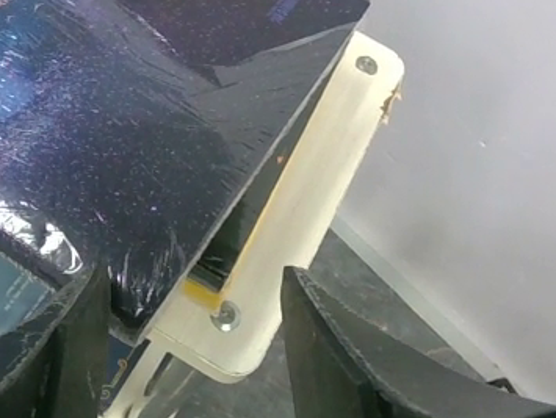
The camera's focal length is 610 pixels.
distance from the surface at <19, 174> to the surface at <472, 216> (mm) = 507
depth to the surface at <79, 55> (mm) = 178
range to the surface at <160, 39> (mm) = 191
